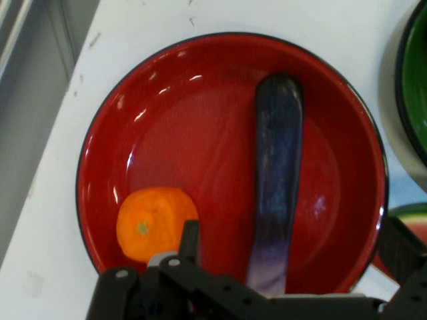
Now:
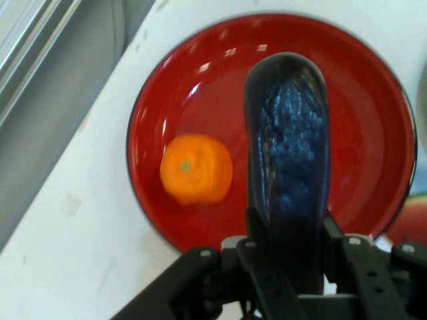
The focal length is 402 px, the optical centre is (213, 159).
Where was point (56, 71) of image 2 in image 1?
[5, 124]
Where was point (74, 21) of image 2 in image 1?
[13, 69]
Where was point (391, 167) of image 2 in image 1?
[364, 186]
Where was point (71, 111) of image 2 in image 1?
[32, 158]
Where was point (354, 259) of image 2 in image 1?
on the gripper
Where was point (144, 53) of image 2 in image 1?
[84, 100]
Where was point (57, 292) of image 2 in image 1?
out of view
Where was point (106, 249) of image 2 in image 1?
out of view
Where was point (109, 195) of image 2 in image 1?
[74, 262]
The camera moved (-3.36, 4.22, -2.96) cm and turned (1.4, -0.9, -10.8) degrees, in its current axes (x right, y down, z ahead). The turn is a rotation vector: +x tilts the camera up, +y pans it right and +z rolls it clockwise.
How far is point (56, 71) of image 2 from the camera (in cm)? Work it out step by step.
Match in image 1: (5, 124)
Lens distortion: small
Without the rotation = (5, 124) rotated by (-1.4, 0.9, 10.8) degrees = (23, 97)
Disparity in x = 23 - 56 = -33 px
Pixels from centre = 23 - 213 = -190 px
Depth = (focal length * move right - pixels from centre * move ahead) / disparity = (402 * (-3.36) - (-190) * (-2.96)) / (-33) = (-1350.72 - 562.4) / (-33) = -1913.12 / (-33) = 58.0 cm
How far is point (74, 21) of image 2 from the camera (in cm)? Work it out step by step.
Match in image 1: (13, 69)
Lens distortion: small
Without the rotation = (13, 69) rotated by (-1.4, 0.9, 10.8) degrees = (41, 45)
Disparity in x = 41 - 74 = -33 px
Pixels from centre = 41 - 213 = -172 px
Depth = (focal length * move right - pixels from centre * move ahead) / disparity = (402 * (-3.36) - (-172) * (-2.96)) / (-33) = (-1350.72 - 509.12) / (-33) = -1859.84 / (-33) = 56.4 cm
